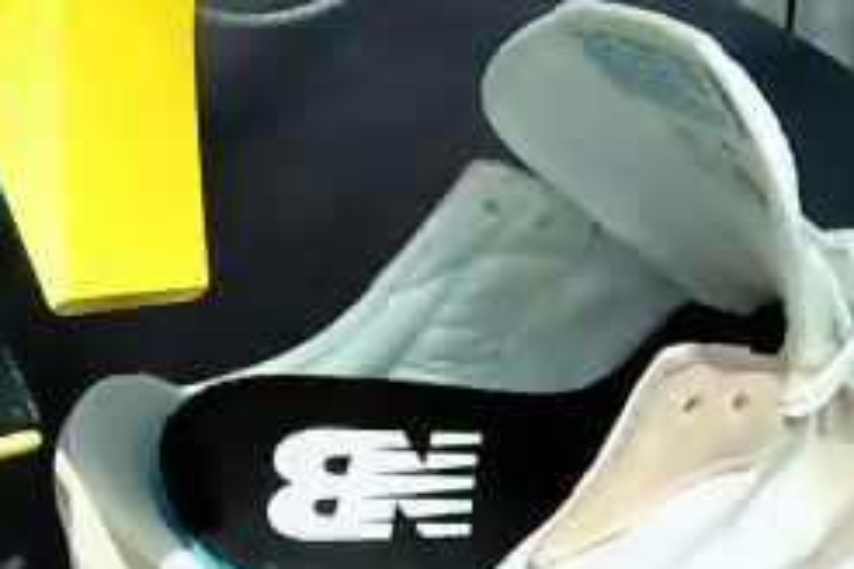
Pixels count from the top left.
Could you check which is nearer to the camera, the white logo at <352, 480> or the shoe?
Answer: shoe
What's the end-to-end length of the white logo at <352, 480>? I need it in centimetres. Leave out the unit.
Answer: 3.7
